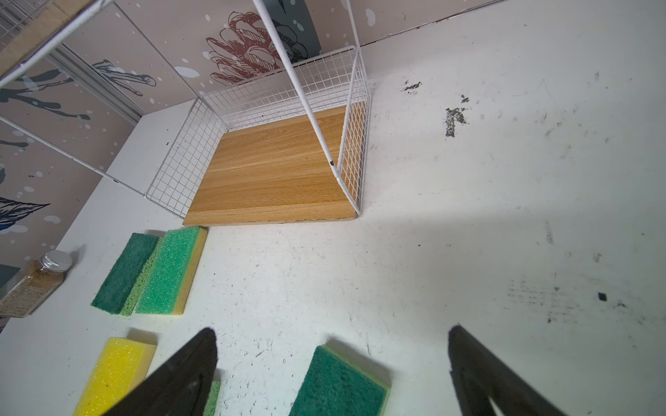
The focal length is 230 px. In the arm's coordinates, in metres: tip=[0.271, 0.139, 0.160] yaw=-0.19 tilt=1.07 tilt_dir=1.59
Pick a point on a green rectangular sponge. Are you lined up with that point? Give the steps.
Green rectangular sponge: at (109, 299)
Spot straight below the gripper: (386, 351)
Error right in the image ≈ -0.402 m
Error up in the image ≈ 0.068 m
Image right, in the arm's axes = (cos(yaw), sin(yaw)) = (cos(-0.19), sin(-0.19)) = (0.982, -0.189)
Image up, in the arm's axes = (-sin(yaw), cos(yaw)) = (0.189, 0.982)
Move = error right · image right + error up · image up = -0.402 · (0.982, -0.189) + 0.068 · (0.189, 0.982) = (-0.382, 0.143) m
New position = tip + move = (0.271, 0.139) + (-0.382, 0.143) = (-0.111, 0.282) m
Length of the move = √((-0.382)² + 0.143²) = 0.408 m
Lined up (within 0.02 m)? 0.408 ≥ 0.02, so no
